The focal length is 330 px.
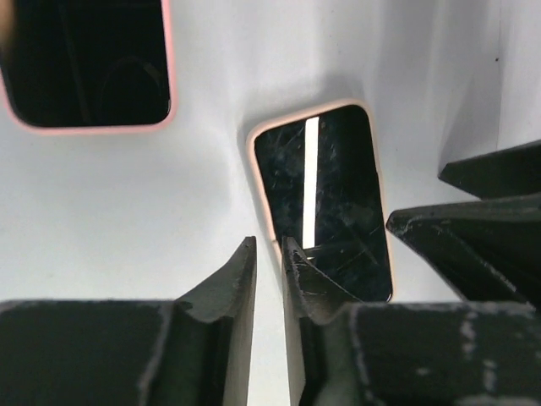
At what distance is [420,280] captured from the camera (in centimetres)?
24.9

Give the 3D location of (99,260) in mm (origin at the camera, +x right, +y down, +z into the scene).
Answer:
(-97, 33, 183)

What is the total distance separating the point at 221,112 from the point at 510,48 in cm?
19.0

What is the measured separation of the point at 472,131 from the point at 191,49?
18.6cm

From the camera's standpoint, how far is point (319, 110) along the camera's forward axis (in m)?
0.183

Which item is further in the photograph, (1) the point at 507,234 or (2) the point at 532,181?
(2) the point at 532,181

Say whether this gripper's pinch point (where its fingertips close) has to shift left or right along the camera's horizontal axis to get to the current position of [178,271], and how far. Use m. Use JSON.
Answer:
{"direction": "left", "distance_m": 0.055}

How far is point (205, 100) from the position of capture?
17.0 centimetres

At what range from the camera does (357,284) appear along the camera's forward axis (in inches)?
8.73

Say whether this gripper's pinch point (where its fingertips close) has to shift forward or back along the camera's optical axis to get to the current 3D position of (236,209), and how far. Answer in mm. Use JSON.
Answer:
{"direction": "forward", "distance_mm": 45}

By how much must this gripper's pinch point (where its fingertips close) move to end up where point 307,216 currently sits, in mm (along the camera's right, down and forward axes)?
(23, -9, 47)

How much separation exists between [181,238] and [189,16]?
117mm

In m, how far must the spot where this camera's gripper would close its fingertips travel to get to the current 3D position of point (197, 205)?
0.058

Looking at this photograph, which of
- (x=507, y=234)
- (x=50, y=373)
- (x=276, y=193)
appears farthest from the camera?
(x=276, y=193)

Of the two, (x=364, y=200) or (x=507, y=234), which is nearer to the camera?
(x=507, y=234)

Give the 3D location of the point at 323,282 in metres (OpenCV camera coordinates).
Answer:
(0.014, 0.022, 0.090)

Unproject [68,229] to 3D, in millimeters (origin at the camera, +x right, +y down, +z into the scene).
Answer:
(-109, 15, 173)

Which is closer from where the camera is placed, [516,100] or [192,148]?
[192,148]

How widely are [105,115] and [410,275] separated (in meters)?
0.227

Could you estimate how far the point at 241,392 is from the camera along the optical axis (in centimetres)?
7.7

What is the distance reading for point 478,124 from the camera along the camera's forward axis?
0.217m

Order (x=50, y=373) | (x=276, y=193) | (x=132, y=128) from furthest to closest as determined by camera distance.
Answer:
1. (x=276, y=193)
2. (x=132, y=128)
3. (x=50, y=373)

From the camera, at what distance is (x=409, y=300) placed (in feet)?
0.831

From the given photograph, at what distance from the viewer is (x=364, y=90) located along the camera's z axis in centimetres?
19.0

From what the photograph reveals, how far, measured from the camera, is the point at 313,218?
0.197 m

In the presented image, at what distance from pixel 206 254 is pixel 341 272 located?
90 millimetres
